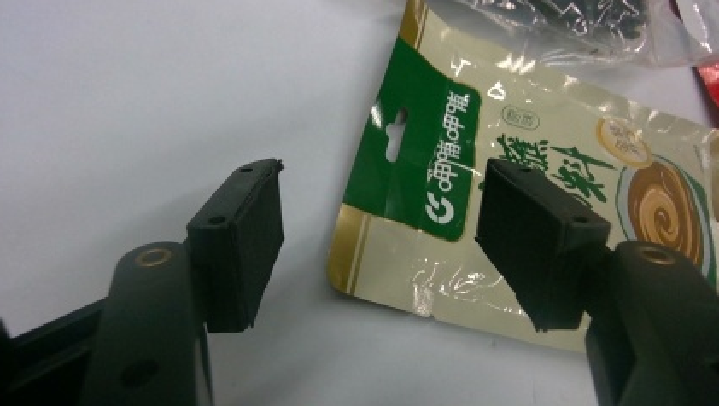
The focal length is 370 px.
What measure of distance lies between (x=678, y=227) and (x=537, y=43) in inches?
4.04

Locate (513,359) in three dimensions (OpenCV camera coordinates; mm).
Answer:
(56, 57, 135)

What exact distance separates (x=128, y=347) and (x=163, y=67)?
0.12m

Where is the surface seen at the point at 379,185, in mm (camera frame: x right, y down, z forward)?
(8, -7, 136)

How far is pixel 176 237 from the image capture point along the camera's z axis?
0.389ft

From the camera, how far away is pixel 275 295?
121 millimetres

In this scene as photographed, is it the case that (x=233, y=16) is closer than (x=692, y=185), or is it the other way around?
(x=233, y=16)

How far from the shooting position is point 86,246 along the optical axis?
0.365 feet

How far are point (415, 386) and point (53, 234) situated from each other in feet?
0.40

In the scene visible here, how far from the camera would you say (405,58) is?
15.2 centimetres

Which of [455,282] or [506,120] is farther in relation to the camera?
[506,120]

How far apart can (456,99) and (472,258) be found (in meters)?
0.07

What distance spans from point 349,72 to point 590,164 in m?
0.11

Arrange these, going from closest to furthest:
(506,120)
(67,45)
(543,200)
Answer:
(543,200) → (67,45) → (506,120)

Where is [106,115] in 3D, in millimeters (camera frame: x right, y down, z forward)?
(-85, -30, 124)

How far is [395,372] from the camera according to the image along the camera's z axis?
12.3 centimetres

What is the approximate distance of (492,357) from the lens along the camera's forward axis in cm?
13.3

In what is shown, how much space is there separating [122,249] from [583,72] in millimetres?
218

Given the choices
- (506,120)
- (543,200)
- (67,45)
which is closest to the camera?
(543,200)

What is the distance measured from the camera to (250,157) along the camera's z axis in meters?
0.13

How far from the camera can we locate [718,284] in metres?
0.15

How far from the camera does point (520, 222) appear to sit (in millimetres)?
87

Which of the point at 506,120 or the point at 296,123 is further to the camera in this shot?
the point at 506,120
